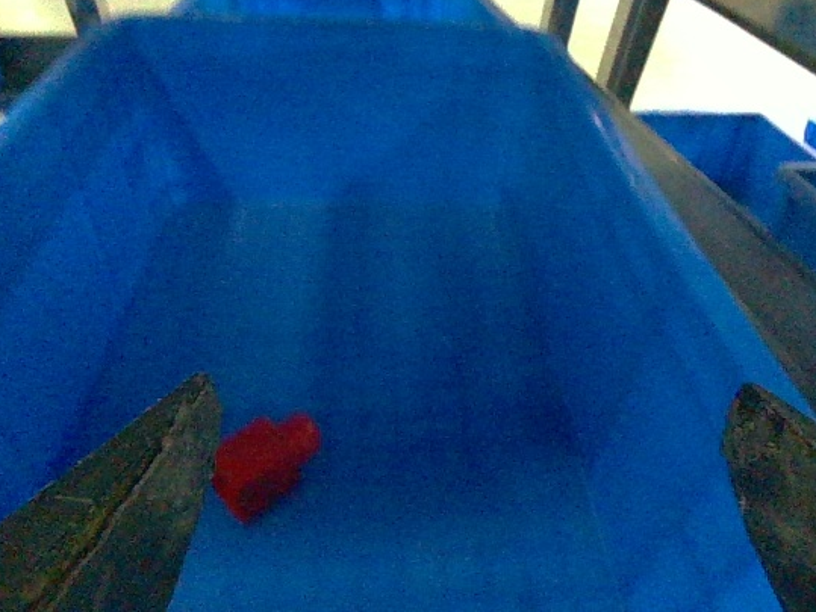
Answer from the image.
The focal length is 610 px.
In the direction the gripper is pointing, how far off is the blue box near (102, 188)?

Still 11.2in.

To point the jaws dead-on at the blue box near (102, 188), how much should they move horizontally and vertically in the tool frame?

The gripper should go 8.4in to the left and 3.4in down.

